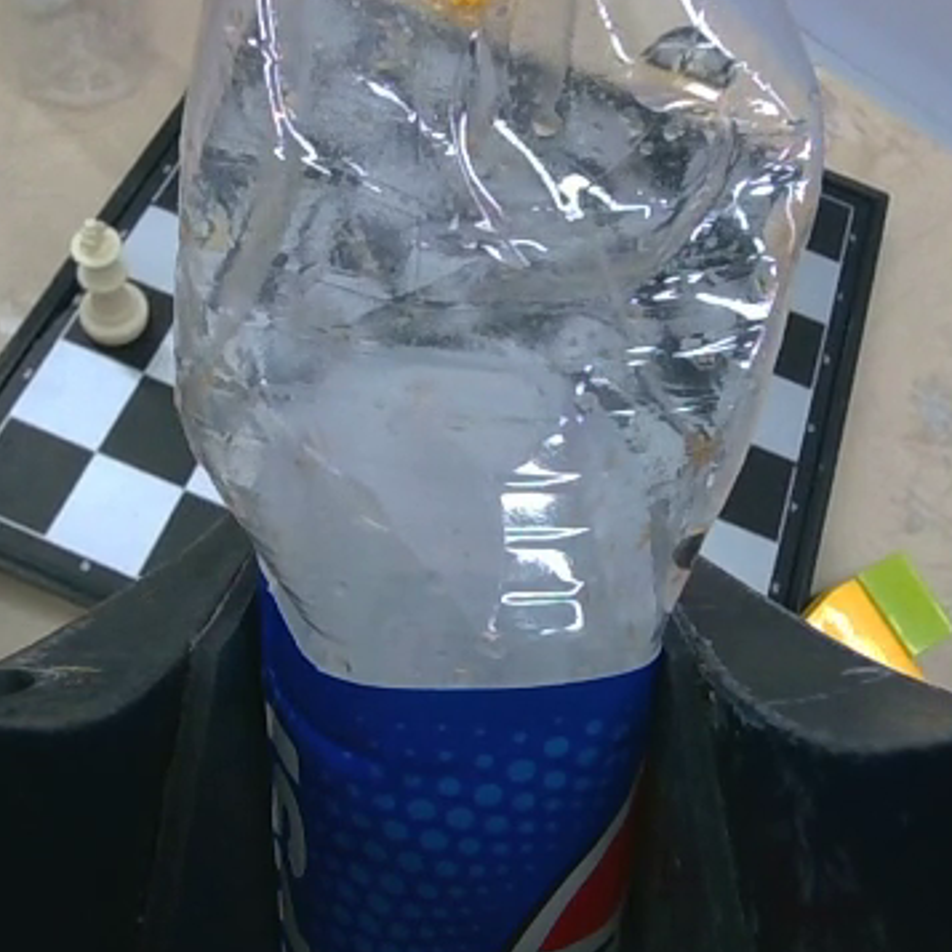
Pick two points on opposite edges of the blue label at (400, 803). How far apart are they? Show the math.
True size ≈ 3.1 cm
Edge pixels: (276, 786), (627, 835)
Size in pixels = √((627 - 276)² + (835 - 786)²) = 354 px
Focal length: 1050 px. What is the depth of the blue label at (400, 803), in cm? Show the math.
Distance from the camera = focal length · true size / size in pixels = 1050 · 3.1 / 354 = 9.2 cm
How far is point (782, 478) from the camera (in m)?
0.42
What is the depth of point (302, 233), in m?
0.07
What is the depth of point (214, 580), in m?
0.10
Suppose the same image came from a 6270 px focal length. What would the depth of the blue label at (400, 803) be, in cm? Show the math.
Distance from the camera = focal length · true size / size in pixels = 6270 · 3.1 / 354 = 54.9 cm
